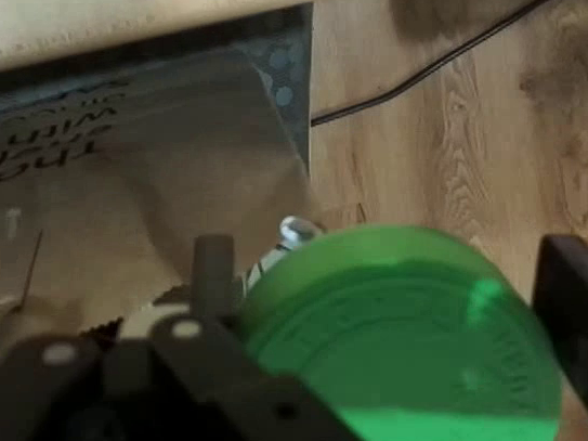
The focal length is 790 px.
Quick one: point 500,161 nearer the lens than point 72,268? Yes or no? No.
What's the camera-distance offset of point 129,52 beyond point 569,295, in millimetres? 412 mm.
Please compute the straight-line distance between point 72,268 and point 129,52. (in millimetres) 342 mm.
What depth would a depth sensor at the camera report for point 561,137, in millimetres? 1169 mm.
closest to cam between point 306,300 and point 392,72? Point 306,300.
